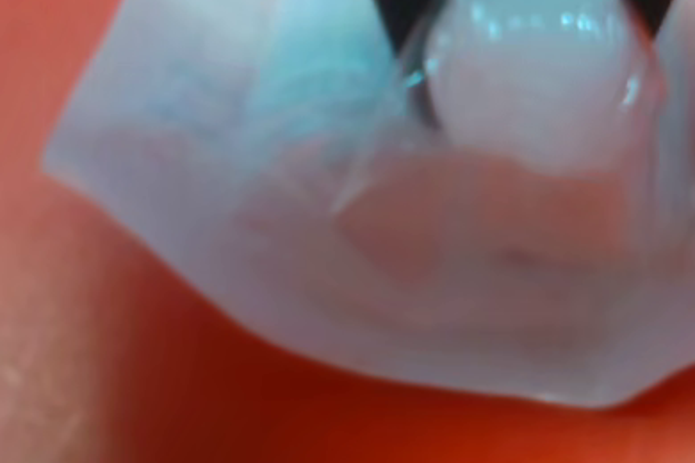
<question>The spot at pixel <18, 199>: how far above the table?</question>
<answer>0.0 cm</answer>
